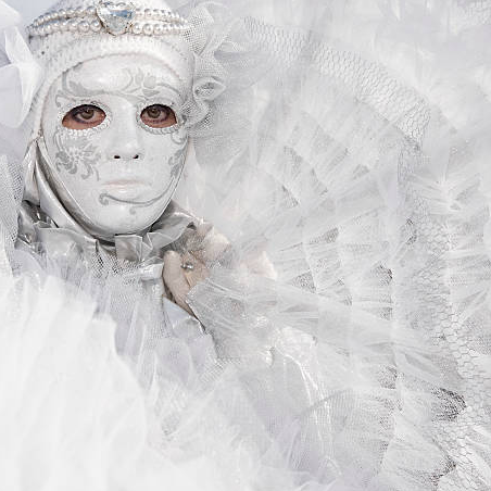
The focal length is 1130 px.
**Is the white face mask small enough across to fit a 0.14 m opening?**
No.

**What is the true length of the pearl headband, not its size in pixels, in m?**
0.20 m.

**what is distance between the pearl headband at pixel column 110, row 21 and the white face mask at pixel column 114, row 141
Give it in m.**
0.15 m.

